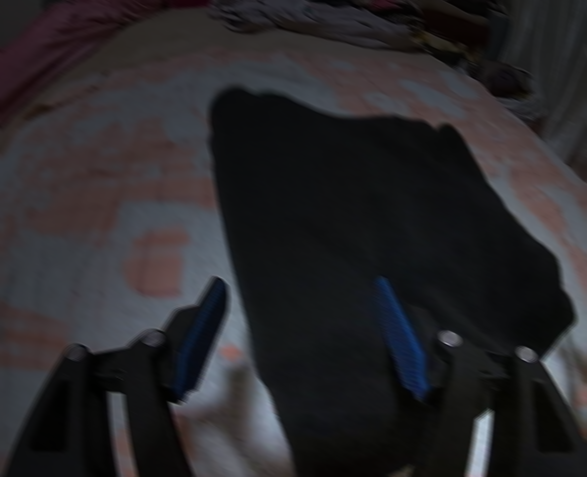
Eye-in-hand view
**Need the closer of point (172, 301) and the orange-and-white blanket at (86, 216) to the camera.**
point (172, 301)

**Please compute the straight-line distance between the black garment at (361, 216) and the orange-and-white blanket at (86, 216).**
21.3 cm

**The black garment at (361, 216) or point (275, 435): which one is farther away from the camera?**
the black garment at (361, 216)

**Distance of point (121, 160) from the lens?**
22.7 cm

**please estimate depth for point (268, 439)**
11.5 cm

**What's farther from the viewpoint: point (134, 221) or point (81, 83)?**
point (81, 83)

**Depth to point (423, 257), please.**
16.4 cm

